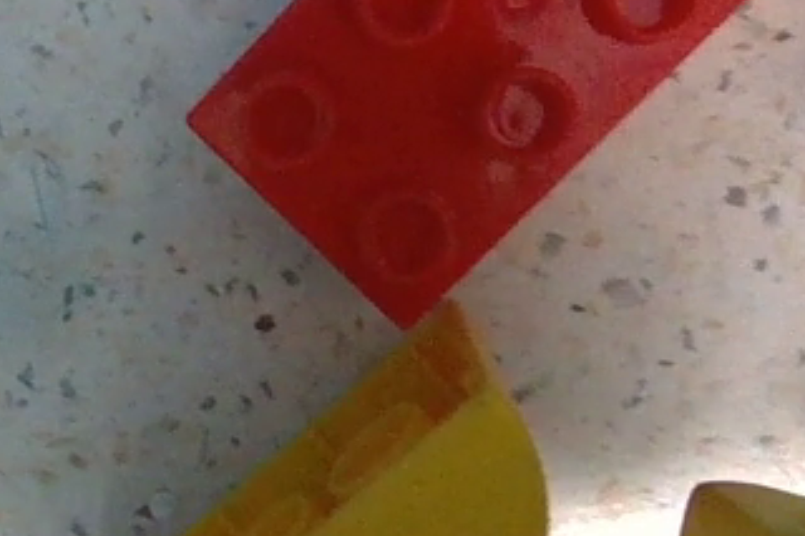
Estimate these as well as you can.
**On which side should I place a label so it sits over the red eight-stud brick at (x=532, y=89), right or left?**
right

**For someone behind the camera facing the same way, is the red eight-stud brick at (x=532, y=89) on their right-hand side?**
yes

